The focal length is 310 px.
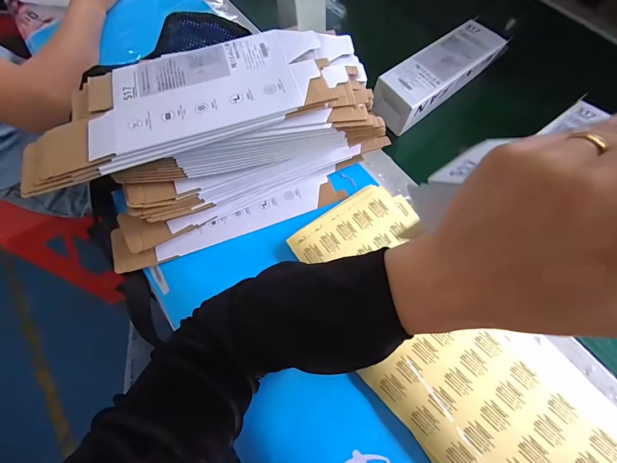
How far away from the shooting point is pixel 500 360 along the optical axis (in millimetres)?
288

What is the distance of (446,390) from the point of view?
0.927 ft

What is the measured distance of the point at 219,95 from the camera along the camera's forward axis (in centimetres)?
30.0

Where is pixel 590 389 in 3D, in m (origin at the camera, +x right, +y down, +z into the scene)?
(0.271, 0.151, 0.301)

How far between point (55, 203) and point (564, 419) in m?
0.905

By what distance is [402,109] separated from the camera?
0.396 meters

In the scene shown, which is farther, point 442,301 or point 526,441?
point 526,441

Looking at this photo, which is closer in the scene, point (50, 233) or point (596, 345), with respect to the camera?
point (596, 345)

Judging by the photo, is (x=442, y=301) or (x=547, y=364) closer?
(x=442, y=301)

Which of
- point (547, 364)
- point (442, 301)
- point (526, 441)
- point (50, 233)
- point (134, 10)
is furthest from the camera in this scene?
point (50, 233)

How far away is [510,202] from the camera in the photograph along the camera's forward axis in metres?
0.129

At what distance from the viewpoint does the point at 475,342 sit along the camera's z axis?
296 mm

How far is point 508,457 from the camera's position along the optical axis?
261 millimetres

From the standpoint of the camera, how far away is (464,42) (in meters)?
0.419

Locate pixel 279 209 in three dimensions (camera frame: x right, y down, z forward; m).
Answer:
(-0.036, -0.028, 0.386)

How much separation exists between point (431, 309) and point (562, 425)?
0.226 m

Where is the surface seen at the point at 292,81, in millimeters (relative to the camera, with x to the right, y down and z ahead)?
(-15, -144, 301)

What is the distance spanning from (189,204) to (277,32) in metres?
0.208

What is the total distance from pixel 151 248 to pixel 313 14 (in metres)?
0.325

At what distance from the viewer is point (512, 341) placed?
0.296m

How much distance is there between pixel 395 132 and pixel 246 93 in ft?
0.729

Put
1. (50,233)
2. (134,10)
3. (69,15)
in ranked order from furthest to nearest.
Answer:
(50,233)
(134,10)
(69,15)

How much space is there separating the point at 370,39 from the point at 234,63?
30.51 inches
